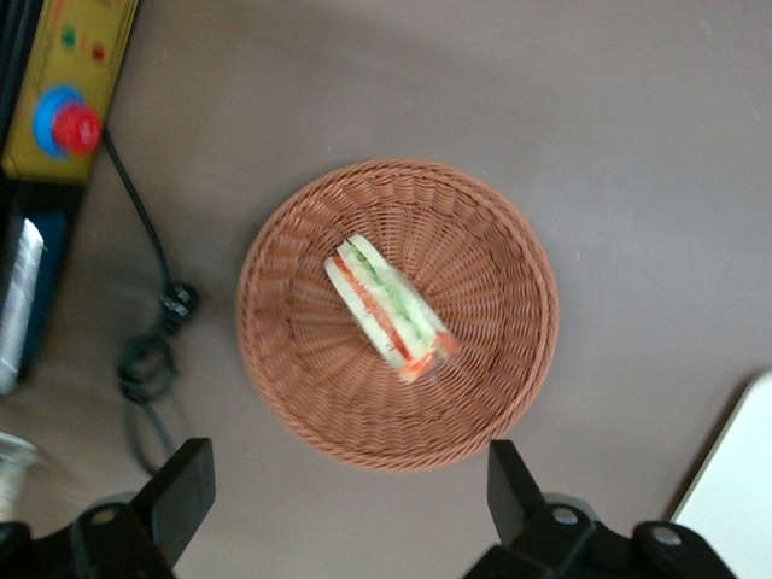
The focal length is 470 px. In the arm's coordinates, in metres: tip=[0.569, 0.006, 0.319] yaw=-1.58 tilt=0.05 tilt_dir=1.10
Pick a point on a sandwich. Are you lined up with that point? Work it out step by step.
Sandwich: at (389, 305)
Spot straight below the gripper: (384, 322)
Offset right in the picture ≈ 0.003 m
Offset up in the picture ≈ 0.012 m
Picture right, in the arm's axes = (cos(yaw), sin(yaw)) = (cos(-1.58), sin(-1.58)) = (-0.009, -1.000)
Picture up, in the arm's axes = (-sin(yaw), cos(yaw)) = (1.000, -0.009)
Move = offset right × picture right + offset up × picture up = 0.003 × (-0.009, -1.000) + 0.012 × (1.000, -0.009) = (0.012, -0.003) m
Target = tip + move = (0.569, 0.006) + (0.012, -0.003) = (0.581, 0.003) m
Distance to move = √(0.012² + (-0.003)²) = 0.012 m
Lined up (within 0.02 m)? 0.012 < 0.02, so yes
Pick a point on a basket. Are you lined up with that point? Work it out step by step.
Basket: at (483, 235)
Spot straight below the gripper: (384, 322)
Offset right in the picture ≈ 0.089 m
Offset up in the picture ≈ 0.067 m
Picture right, in the arm's axes = (cos(yaw), sin(yaw)) = (cos(-1.58), sin(-1.58)) = (-0.009, -1.000)
Picture up, in the arm's axes = (-sin(yaw), cos(yaw)) = (1.000, -0.009)
Move = offset right × picture right + offset up × picture up = 0.089 × (-0.009, -1.000) + 0.067 × (1.000, -0.009) = (0.066, -0.090) m
Target = tip + move = (0.569, 0.006) + (0.066, -0.090) = (0.635, -0.084) m
Distance to move = √(0.066² + (-0.090)²) = 0.112 m
Lined up (within 0.02 m)? 0.112 ≥ 0.02, so no
